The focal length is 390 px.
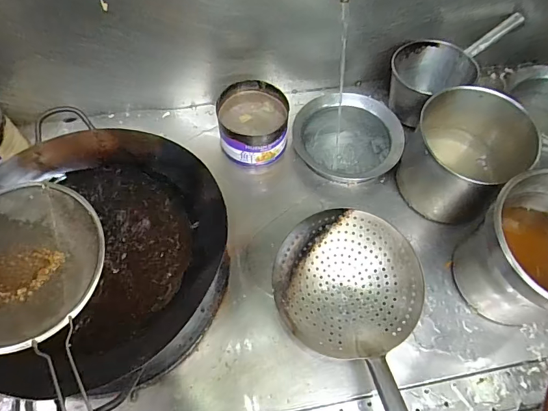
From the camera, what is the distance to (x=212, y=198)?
662 mm

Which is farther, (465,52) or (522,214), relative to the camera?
(465,52)

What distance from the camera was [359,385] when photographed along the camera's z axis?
0.667 m

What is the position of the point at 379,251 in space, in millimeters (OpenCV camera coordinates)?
(195, 84, 720)

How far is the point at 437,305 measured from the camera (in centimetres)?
73.6

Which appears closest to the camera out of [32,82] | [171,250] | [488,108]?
[171,250]

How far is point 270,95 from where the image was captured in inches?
33.65

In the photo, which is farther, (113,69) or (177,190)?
(113,69)

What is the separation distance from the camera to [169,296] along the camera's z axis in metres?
0.618

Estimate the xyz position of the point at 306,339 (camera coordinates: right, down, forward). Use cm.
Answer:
(5.3, 21.9, 63.6)

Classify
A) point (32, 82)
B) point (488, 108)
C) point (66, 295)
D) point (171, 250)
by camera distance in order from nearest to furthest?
point (66, 295)
point (171, 250)
point (488, 108)
point (32, 82)

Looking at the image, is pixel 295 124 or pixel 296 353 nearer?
pixel 296 353

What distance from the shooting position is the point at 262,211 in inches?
31.89

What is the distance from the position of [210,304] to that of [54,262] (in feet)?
0.834

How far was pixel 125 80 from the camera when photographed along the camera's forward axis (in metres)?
0.899

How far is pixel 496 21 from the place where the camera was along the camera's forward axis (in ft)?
2.870

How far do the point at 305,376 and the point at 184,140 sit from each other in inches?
22.52

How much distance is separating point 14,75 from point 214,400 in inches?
30.65

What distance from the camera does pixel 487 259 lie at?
0.624m

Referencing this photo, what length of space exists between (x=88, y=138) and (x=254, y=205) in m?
0.341

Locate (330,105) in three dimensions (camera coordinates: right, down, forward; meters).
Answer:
(0.128, -0.227, 0.887)

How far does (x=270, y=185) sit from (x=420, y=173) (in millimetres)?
352

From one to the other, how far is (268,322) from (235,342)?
0.067 meters
